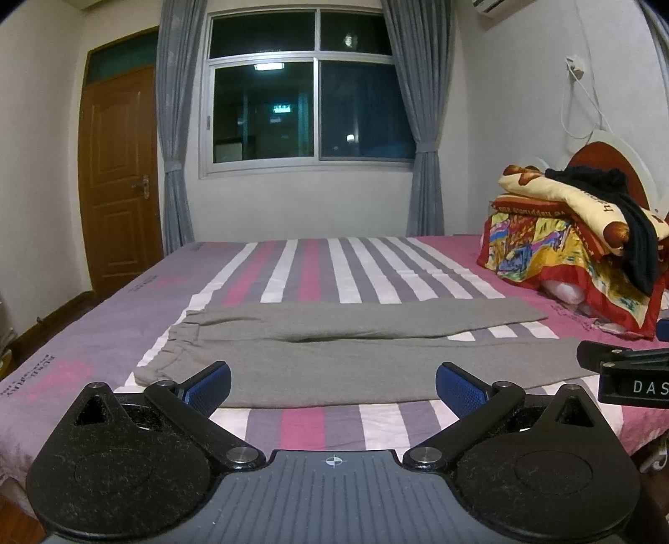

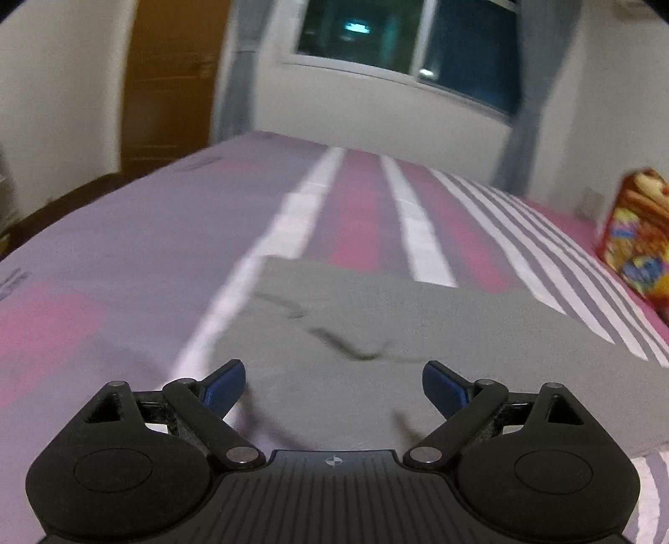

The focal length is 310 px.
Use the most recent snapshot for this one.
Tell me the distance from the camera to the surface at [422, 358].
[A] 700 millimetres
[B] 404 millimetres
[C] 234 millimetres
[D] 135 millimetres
C
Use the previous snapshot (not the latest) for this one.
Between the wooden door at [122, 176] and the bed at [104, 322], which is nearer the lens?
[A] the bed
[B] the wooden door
A
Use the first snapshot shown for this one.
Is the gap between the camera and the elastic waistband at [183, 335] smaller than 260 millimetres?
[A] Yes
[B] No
B
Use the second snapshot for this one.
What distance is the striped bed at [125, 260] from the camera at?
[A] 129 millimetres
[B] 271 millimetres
B
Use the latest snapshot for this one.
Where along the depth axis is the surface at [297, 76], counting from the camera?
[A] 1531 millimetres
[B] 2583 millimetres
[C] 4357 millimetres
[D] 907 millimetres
A
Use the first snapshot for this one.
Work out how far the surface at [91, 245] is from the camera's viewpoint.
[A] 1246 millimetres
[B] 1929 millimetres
B
